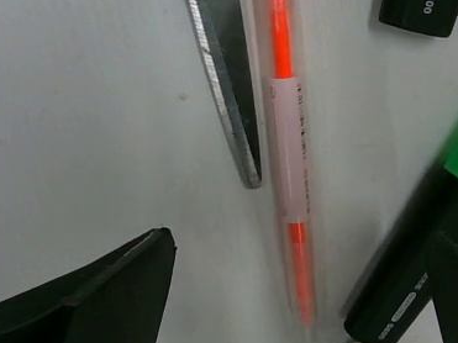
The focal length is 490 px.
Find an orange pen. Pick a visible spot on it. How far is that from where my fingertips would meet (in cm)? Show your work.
Where the fingertips would meet: pixel (297, 240), depth ≈ 14.9 cm
Orange pen: pixel (285, 94), depth ≈ 14.4 cm
Ahead = object depth − fingertip depth = 14.4 − 14.9 = -0.5 cm
Right of the fingertips ≈ -0.3 cm
Down from the fingertips ≈ -4.4 cm
Total distance = √(ahead² + right² + down²) = √((-0.5)² + (-0.3)² + (-4.4)²) = 4.4 cm
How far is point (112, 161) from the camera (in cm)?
14.7
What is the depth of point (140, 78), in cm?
14.0
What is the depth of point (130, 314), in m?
0.112
